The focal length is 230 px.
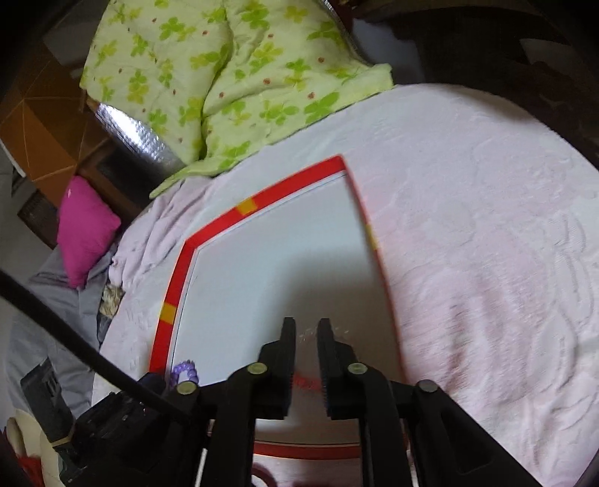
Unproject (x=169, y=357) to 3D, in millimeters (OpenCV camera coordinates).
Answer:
(-171, 119, 239)

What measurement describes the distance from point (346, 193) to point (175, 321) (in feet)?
0.889

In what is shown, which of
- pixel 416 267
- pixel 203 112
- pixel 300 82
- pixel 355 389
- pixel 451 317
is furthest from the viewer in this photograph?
pixel 203 112

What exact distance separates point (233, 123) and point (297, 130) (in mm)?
274

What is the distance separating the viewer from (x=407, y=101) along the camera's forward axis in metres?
0.304

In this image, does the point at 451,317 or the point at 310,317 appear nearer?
the point at 451,317

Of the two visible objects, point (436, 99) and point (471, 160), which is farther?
point (436, 99)

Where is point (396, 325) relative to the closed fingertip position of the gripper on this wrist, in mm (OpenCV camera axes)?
(62, 5, 15)

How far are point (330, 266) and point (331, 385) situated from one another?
0.125 metres

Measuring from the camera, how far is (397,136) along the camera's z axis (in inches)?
10.13

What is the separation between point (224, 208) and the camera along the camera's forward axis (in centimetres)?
40.3

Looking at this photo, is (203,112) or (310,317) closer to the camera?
(310,317)

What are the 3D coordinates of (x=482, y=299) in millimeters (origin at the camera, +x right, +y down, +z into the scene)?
(122, 24, 120)

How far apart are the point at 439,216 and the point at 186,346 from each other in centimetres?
29.5

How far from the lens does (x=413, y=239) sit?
17.3cm

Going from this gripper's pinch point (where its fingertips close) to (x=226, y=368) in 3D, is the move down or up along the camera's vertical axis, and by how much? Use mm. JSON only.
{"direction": "down", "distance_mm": 59}

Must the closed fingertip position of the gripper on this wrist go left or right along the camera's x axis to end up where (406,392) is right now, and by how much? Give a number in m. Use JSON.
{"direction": "right", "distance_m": 0.036}

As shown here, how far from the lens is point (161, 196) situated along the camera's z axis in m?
0.478

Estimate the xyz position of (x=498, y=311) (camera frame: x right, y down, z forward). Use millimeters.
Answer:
(129, 31, 110)

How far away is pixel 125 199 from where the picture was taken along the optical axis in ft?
2.402

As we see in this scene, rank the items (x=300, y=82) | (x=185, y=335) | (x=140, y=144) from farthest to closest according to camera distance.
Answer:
(x=140, y=144) > (x=300, y=82) > (x=185, y=335)

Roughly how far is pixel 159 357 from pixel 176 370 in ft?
0.140

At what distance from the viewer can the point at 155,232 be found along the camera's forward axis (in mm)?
477

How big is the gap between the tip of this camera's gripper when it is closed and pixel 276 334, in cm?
6.0

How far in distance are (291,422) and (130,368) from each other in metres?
0.353

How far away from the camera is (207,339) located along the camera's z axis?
0.717 ft

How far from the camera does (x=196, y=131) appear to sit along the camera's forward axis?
0.633 meters
